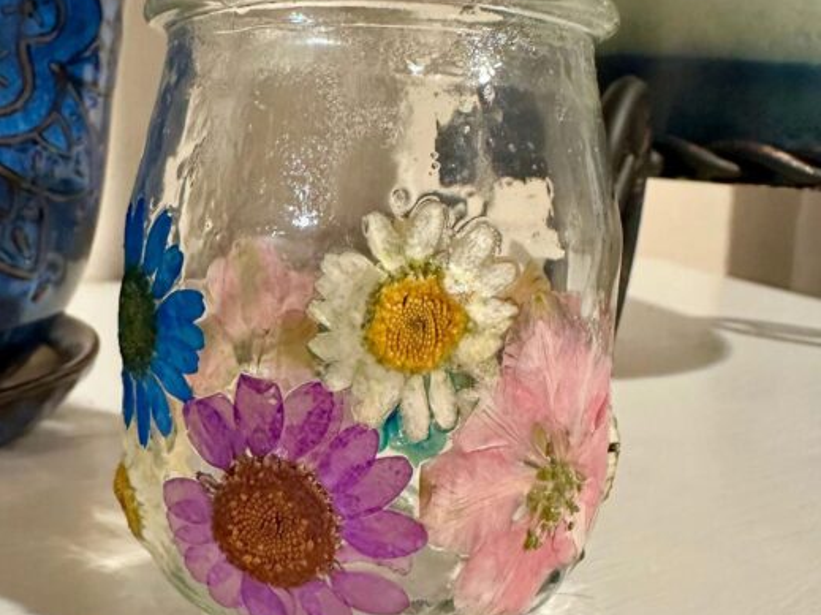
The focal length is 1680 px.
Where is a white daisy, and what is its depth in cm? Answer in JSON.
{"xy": [413, 316], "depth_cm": 20.7}
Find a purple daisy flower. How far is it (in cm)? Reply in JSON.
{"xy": [291, 511], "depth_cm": 20.8}
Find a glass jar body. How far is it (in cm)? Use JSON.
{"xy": [369, 320], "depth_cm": 20.8}
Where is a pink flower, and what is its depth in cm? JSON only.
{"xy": [525, 468], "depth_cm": 21.4}
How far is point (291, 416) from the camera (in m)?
0.21
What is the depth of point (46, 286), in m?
0.28
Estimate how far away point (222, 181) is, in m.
0.22
